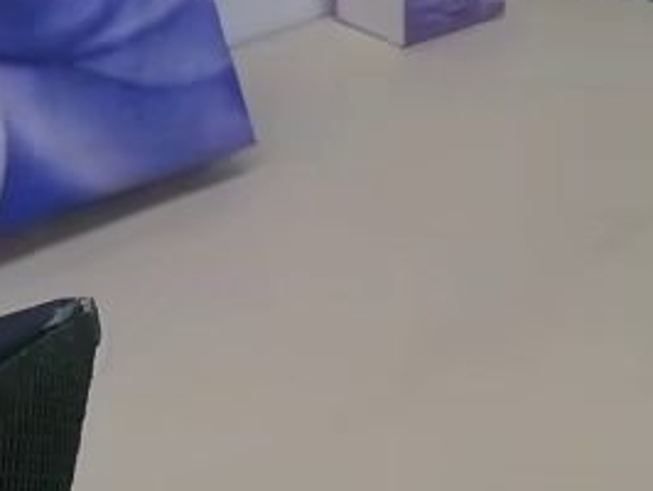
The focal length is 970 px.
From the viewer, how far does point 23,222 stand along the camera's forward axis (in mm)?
516

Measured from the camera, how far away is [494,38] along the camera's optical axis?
0.79 metres

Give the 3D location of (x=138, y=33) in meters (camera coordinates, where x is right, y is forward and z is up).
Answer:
(-0.104, 0.544, 0.119)

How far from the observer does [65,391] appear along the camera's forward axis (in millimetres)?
94

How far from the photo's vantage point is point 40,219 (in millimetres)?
526

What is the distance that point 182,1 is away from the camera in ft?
1.83

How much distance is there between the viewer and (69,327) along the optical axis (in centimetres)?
9.6

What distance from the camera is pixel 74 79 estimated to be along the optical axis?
52.4 cm

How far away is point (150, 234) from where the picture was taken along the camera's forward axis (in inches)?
21.96

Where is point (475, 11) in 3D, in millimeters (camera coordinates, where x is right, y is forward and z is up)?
(123, 801, 194)

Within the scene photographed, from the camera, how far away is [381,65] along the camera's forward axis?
0.75 metres
